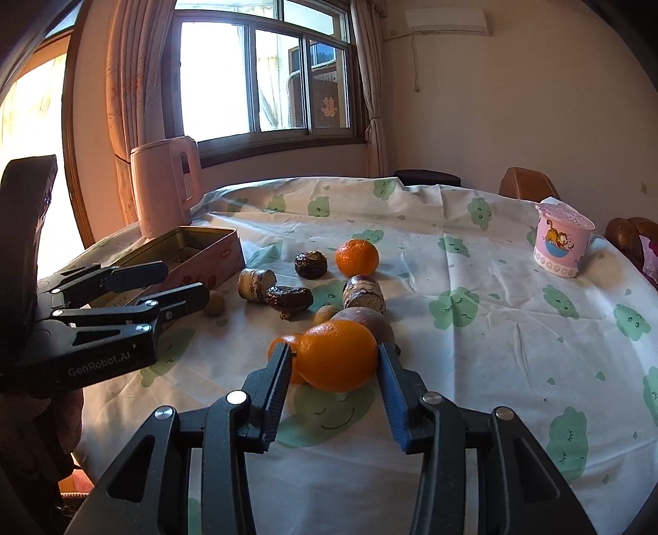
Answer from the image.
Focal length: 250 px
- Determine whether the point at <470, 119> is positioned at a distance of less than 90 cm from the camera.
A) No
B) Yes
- A
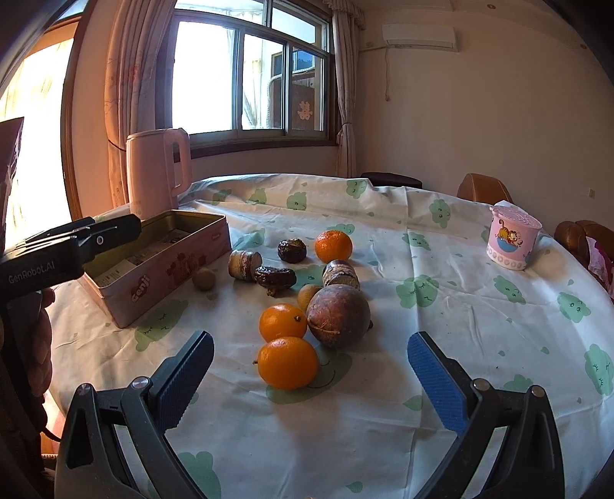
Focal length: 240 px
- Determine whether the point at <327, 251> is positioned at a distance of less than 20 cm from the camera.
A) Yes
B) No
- B
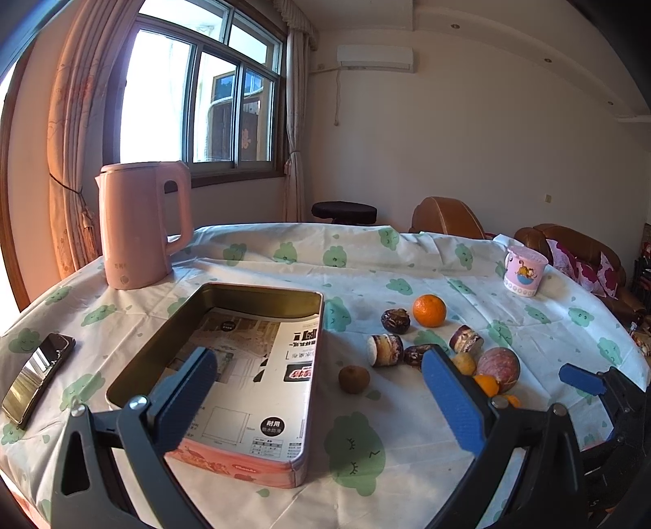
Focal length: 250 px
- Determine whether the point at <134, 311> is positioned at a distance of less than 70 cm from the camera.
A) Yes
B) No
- A
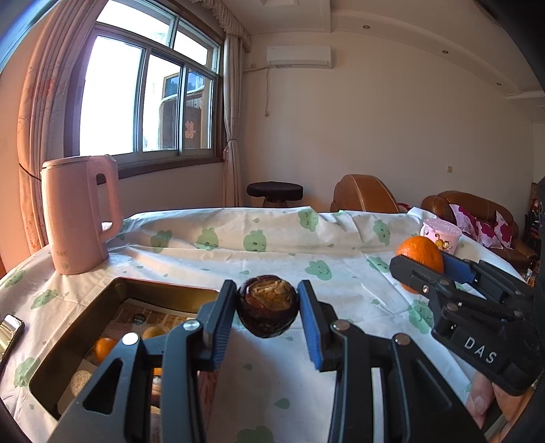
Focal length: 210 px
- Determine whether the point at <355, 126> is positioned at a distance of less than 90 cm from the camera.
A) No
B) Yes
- A
